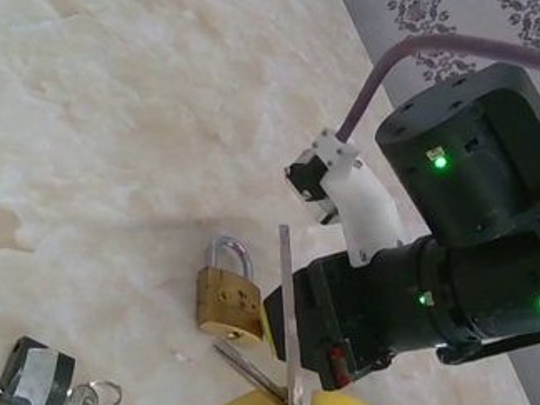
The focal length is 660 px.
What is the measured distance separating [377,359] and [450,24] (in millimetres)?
636

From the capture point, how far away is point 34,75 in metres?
0.405

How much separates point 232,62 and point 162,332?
0.291m

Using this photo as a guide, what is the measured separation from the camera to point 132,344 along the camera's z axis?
36.5cm

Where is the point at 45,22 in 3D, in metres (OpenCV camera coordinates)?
(-0.148, -0.119, 0.436)

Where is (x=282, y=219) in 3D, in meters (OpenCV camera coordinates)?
(0.011, 0.013, 0.535)

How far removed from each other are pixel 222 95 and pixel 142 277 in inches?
8.39

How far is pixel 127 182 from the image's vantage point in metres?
0.423

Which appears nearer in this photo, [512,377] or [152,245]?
[152,245]

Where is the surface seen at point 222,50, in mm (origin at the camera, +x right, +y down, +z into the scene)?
(-42, -137, 591)

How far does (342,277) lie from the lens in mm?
346

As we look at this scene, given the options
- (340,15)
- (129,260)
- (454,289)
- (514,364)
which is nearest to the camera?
(454,289)

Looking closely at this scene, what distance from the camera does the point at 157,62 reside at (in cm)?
50.8

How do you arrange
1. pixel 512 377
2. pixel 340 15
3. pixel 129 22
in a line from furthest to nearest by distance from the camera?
pixel 340 15
pixel 512 377
pixel 129 22

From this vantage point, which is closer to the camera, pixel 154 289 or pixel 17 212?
pixel 17 212

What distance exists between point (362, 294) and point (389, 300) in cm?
1.7

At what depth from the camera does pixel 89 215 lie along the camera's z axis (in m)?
0.386

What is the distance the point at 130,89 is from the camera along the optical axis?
469 mm

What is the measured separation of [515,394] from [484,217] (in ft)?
1.698

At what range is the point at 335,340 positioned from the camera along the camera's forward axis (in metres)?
0.336

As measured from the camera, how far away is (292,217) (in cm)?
54.7

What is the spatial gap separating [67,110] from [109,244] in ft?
0.300

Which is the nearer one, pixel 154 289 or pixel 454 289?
pixel 454 289
